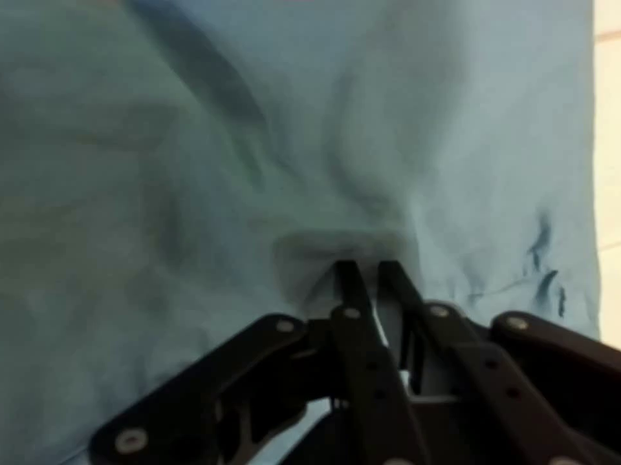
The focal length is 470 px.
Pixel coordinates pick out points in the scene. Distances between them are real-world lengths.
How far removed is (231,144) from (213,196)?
1.9 centimetres

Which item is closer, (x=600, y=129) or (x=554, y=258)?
(x=554, y=258)

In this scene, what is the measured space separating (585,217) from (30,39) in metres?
0.237

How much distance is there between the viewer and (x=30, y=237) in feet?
0.471

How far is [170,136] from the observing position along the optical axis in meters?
0.151

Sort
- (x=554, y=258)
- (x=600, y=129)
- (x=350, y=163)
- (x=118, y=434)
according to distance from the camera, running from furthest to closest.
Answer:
(x=600, y=129), (x=554, y=258), (x=350, y=163), (x=118, y=434)

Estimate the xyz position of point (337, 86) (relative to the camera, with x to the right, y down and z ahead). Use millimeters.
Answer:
(9, -51, 167)

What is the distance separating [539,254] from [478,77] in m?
0.088

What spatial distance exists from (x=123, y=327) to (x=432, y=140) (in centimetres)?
13.4

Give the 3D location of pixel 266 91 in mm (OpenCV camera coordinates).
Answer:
(-15, -47, 157)

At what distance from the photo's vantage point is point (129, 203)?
15.5 cm

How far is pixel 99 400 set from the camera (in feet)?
0.522

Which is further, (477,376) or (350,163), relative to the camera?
(350,163)

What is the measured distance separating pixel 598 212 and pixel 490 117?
0.120 m

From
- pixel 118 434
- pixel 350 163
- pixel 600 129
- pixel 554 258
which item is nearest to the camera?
pixel 118 434

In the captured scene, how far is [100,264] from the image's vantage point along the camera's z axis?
154 millimetres

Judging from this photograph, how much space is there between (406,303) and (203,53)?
3.92 inches

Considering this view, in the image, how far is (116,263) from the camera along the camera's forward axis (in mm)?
156

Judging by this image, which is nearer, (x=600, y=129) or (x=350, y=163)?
(x=350, y=163)

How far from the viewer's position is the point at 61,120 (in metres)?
0.138

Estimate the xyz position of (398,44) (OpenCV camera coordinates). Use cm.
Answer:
(3.2, -6.8, 17.4)

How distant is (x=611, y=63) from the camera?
0.785ft

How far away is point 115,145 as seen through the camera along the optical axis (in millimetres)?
148
